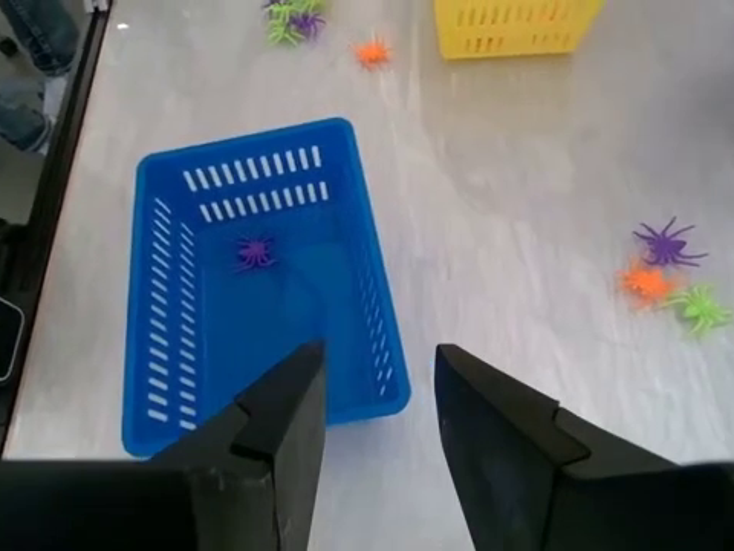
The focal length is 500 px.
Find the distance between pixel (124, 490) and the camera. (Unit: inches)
1.3 in

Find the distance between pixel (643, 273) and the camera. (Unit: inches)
10.5 in

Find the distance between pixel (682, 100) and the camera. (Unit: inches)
12.7 in

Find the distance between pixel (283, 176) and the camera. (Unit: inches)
10.8 in

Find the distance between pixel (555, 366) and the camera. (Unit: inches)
9.6 in

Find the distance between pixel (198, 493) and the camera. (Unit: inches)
1.4 in

